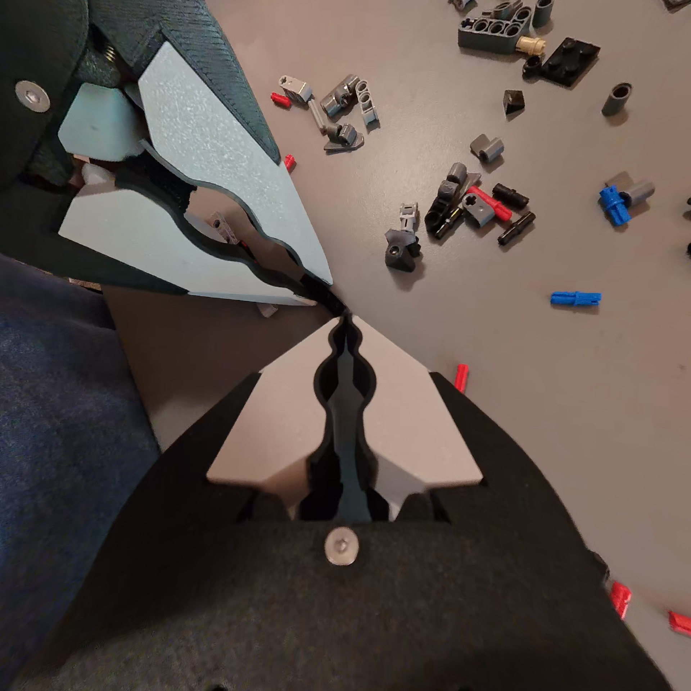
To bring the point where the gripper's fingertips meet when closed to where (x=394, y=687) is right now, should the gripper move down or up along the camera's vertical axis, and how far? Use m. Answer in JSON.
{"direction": "down", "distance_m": 0.058}

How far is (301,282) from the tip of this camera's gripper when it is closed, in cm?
3.2

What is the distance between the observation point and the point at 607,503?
0.108 m

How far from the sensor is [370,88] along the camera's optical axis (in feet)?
0.552

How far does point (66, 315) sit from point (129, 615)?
0.233 m

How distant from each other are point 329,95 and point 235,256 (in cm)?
13.1

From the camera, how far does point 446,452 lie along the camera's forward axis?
0.228 feet

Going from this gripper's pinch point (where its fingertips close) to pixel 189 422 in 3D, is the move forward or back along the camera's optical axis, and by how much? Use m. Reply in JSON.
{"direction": "forward", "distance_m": 0.035}

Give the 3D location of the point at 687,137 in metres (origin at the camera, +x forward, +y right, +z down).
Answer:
(0.113, 0.133, -0.081)

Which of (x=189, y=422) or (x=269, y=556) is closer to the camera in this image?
(x=269, y=556)

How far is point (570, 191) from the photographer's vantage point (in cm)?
12.5

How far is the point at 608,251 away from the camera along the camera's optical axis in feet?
0.387

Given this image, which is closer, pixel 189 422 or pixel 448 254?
pixel 448 254

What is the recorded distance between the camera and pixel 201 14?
77 millimetres

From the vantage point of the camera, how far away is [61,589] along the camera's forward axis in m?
0.127

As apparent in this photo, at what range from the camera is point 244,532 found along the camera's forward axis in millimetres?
51

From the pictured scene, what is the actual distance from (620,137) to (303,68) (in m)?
0.183

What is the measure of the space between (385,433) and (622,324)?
0.110m

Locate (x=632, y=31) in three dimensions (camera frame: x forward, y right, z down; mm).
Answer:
(124, 123, -134)

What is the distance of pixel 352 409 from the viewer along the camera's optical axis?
0.489 feet

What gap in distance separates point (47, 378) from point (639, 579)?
282 millimetres

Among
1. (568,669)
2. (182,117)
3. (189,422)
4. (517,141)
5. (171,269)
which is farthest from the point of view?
(189,422)

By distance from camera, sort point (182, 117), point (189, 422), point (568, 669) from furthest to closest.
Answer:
point (189, 422) → point (182, 117) → point (568, 669)

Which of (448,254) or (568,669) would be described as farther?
(448,254)

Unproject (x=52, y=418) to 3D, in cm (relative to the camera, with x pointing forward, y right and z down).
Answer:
(15.0, -15.1, 3.7)

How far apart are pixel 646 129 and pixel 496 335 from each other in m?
0.101

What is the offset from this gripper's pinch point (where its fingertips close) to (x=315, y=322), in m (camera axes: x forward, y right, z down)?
(0.011, -0.017, 0.002)
